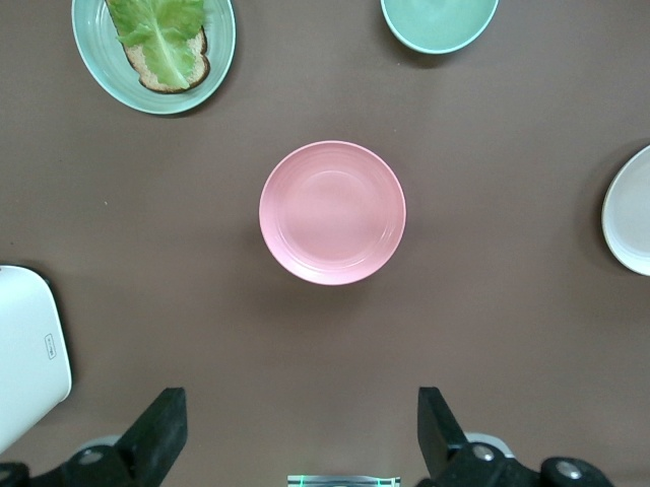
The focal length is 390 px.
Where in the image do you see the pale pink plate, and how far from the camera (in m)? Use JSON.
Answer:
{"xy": [332, 212], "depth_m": 0.556}

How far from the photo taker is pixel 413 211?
0.555 m

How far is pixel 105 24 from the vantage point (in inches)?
19.36

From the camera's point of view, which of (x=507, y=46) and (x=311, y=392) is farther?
(x=311, y=392)

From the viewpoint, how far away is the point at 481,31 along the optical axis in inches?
19.43

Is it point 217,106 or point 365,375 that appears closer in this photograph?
point 217,106

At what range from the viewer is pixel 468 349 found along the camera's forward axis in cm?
60.7

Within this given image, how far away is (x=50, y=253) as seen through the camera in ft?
1.899

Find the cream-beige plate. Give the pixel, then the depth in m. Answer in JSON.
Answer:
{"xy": [632, 210], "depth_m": 0.537}

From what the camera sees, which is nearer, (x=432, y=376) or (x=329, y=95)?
(x=329, y=95)

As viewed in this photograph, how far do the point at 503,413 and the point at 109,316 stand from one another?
2.116 feet

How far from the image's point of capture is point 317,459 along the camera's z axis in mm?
665

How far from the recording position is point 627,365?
610 millimetres

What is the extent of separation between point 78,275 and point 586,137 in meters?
0.749

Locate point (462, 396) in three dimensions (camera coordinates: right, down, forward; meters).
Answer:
(0.216, 0.238, 0.629)

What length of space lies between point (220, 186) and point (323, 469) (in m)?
0.502

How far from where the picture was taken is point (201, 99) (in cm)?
50.3

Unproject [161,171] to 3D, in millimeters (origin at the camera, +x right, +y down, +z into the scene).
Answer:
(-232, -106, 546)

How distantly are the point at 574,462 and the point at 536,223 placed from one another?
0.523m
